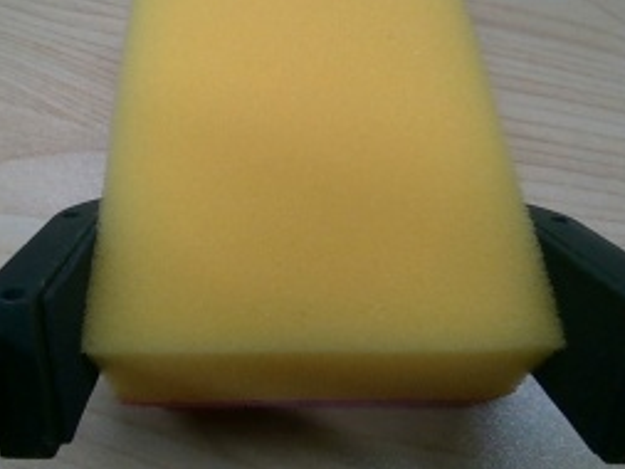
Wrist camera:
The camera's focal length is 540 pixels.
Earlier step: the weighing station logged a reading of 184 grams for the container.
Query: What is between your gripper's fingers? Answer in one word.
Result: Sponge
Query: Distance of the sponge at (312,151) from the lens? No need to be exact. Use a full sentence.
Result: In this image, the depth of the sponge at (312,151) is roughly 82 mm.
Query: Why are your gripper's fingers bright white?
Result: They aren't; they're dark, nearly black.
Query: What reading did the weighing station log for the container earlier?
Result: The weighing station logged 184 grams for the container.
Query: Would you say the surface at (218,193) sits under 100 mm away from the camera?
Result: Yes.
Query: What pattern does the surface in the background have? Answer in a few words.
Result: Light wood grain
